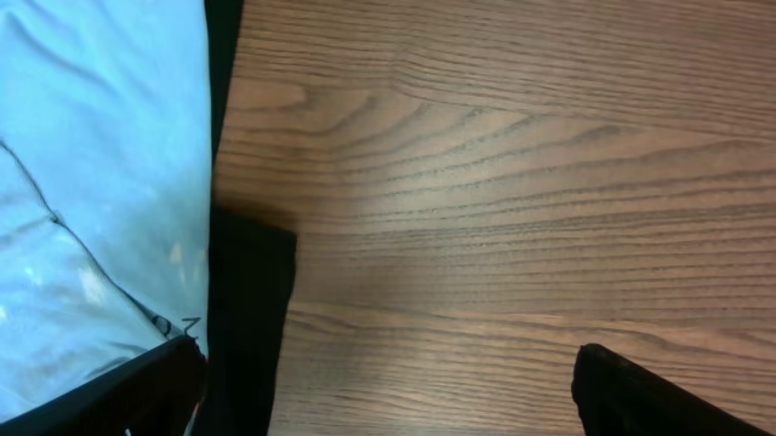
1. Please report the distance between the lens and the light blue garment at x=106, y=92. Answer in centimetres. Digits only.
20.4
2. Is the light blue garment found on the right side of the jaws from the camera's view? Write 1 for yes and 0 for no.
0
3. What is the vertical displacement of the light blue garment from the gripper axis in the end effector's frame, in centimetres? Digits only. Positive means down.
-4.2
